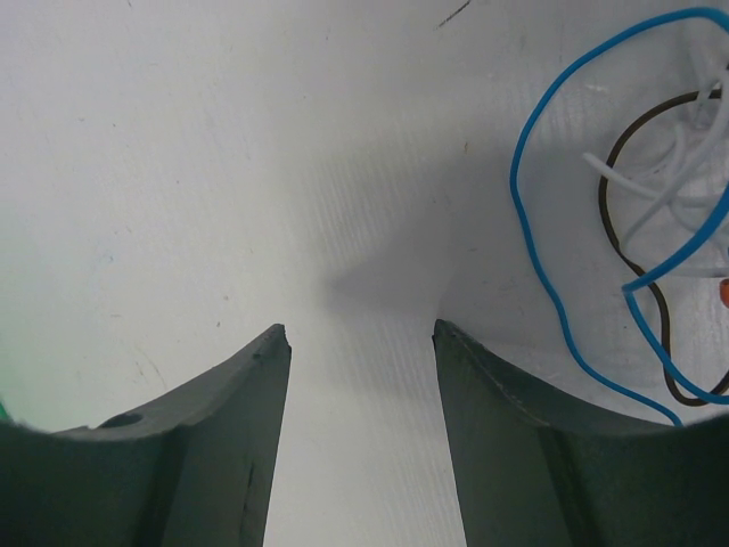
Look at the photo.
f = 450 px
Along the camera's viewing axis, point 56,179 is 235 mm out.
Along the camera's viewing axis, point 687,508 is 39 mm out.
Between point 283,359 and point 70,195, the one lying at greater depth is point 70,195.
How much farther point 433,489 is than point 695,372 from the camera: 59 mm.
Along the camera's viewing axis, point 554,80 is 112 mm out.
